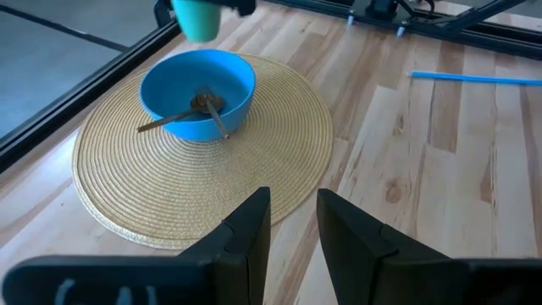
<question>What translation, sideways and vertical only, points the jaws at the bowl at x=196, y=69?
[A] left: 13.0 centimeters, then up: 3.5 centimeters [B] right: 13.0 centimeters, then down: 3.5 centimeters [C] right: 13.0 centimeters, then up: 3.5 centimeters [D] left: 13.0 centimeters, then down: 3.5 centimeters</question>
<answer>[A] left: 13.0 centimeters, then up: 3.5 centimeters</answer>
<question>Quick one: is the round woven placemat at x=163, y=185 leftward of the tool tip?
[A] No [B] Yes</question>
<answer>[B] Yes</answer>
<question>What is the forward (approach-axis) distance from the jaw tips to the bowl?
[A] 34.7 centimeters [B] 3.3 centimeters [C] 7.2 centimeters [D] 15.8 centimeters</question>
<answer>[A] 34.7 centimeters</answer>
